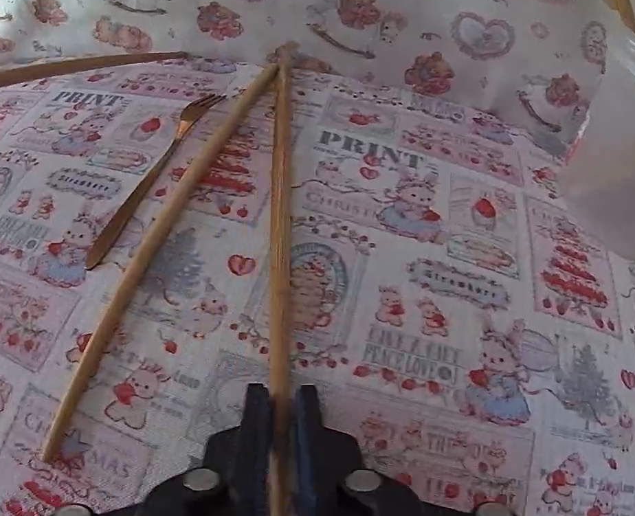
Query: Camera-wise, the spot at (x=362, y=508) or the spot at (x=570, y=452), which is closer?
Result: The spot at (x=362, y=508) is the nearer one.
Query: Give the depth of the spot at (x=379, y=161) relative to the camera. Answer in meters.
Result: Approximately 0.202m.
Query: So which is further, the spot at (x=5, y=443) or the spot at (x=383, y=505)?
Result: Probably the spot at (x=5, y=443).
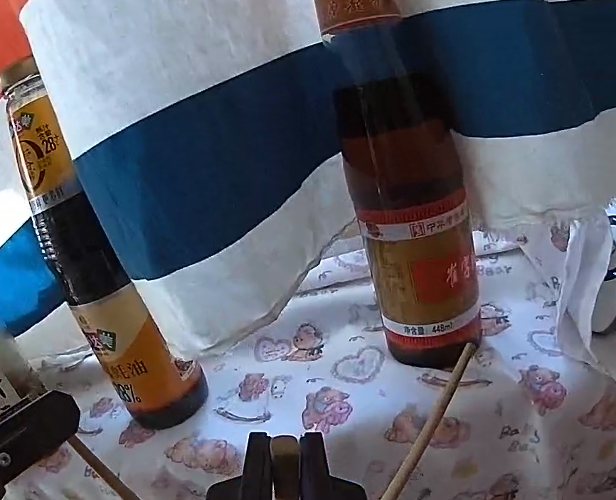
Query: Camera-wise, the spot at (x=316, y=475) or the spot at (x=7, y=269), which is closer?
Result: The spot at (x=316, y=475) is the nearer one.
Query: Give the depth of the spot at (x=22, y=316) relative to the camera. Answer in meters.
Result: Approximately 0.276m.
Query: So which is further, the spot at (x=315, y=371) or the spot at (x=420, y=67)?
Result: Probably the spot at (x=315, y=371).
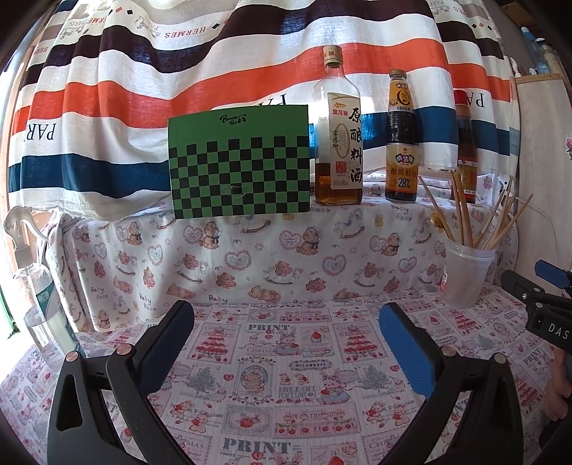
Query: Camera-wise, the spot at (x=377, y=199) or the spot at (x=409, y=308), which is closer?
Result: The spot at (x=409, y=308) is the nearer one.
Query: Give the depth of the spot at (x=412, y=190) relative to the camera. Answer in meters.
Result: Approximately 0.319m.
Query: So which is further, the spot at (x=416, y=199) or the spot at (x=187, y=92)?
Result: Probably the spot at (x=416, y=199).
